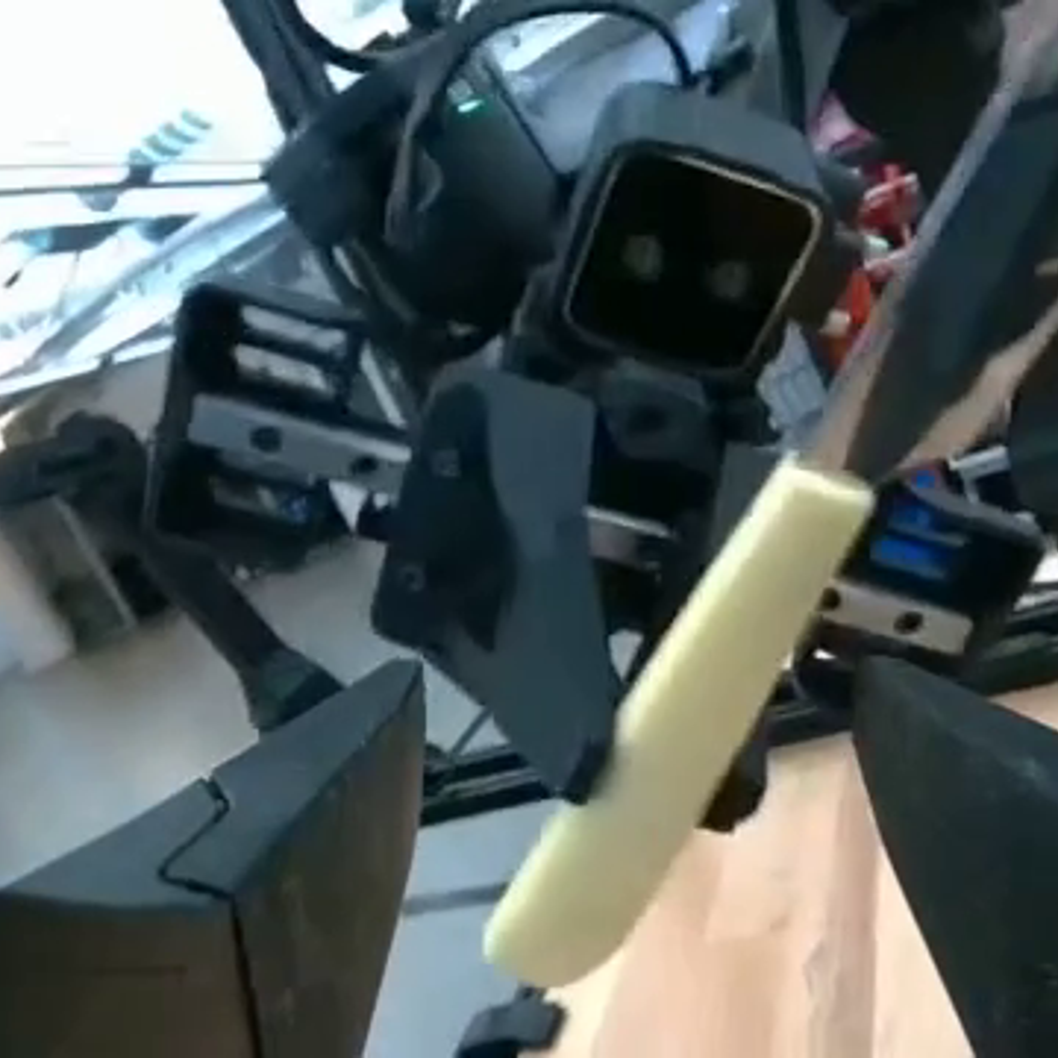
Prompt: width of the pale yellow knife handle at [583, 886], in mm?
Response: 15

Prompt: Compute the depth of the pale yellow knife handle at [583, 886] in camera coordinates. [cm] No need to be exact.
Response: 14

